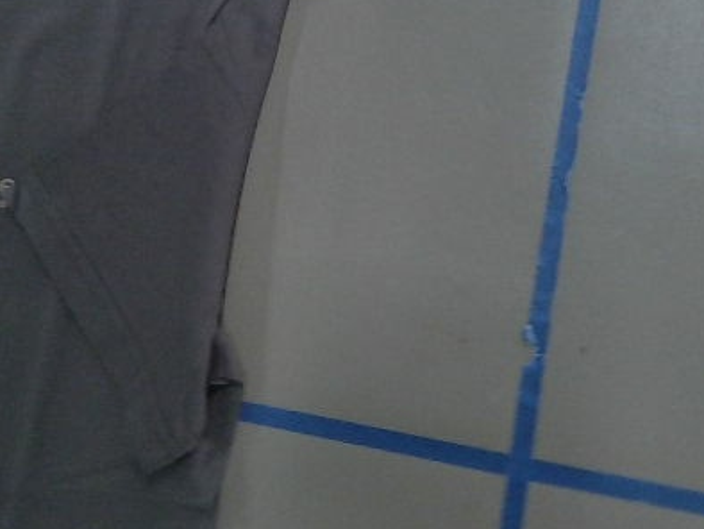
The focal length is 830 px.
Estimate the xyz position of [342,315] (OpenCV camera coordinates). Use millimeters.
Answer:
(-5, 25, 403)

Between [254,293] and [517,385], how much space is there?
135 millimetres

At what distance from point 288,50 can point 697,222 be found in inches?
8.64

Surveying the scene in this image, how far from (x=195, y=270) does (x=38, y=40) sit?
16.5 cm

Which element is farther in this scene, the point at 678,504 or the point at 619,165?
the point at 619,165

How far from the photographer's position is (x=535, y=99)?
39.5 centimetres

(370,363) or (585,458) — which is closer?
(585,458)

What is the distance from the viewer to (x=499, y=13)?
1.327 feet

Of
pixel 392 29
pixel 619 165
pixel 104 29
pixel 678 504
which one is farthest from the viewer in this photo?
pixel 104 29

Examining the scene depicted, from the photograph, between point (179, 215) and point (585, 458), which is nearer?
point (585, 458)

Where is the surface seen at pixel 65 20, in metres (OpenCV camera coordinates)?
(-0.159, -0.136, 0.461)

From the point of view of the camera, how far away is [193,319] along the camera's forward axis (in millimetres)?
419

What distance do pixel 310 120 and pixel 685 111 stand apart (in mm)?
182

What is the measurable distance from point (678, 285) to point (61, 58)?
0.343 meters

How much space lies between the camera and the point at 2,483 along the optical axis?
430mm

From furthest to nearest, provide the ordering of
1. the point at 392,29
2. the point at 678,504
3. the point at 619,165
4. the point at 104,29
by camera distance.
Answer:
1. the point at 104,29
2. the point at 392,29
3. the point at 619,165
4. the point at 678,504

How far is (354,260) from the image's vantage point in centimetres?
40.5

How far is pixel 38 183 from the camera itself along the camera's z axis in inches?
17.75

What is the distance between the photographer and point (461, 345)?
0.387m

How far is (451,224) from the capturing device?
0.396 meters

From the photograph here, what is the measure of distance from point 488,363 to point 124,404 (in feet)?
0.598

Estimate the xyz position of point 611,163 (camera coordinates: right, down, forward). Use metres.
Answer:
(0.122, -0.047, 0.382)

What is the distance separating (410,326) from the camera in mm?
394
